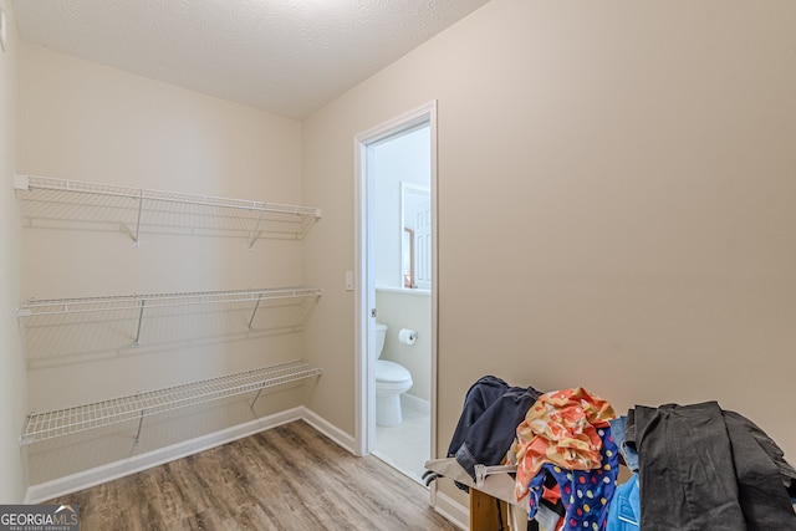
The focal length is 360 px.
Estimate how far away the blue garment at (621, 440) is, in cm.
95.7
